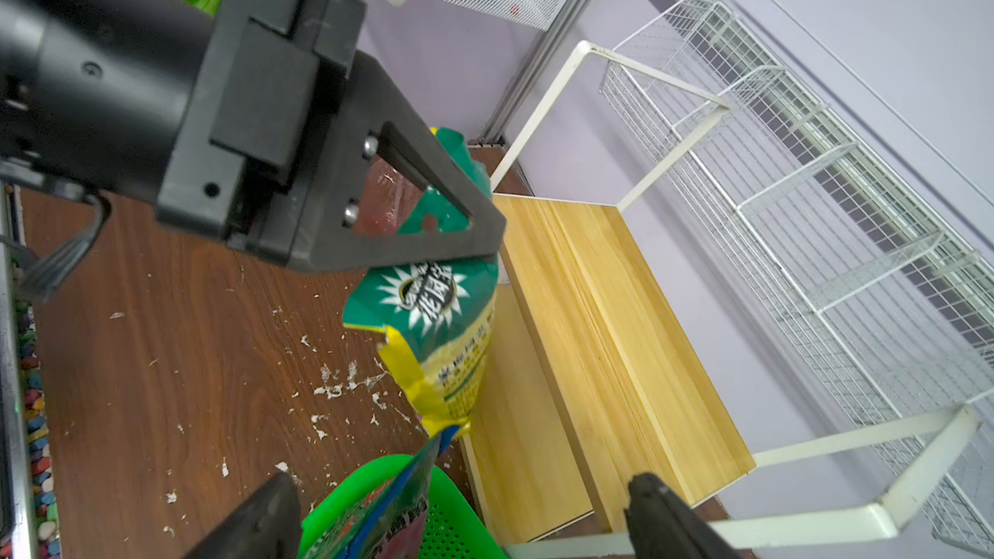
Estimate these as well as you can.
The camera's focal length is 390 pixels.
Looking at the gripper, you'd find the yellow-and-green fertilizer bag located at (x=429, y=302) off to the left in this shot.
Gripper direction (vertical, image) to get away from the yellow-and-green fertilizer bag located at (x=429, y=302): down.
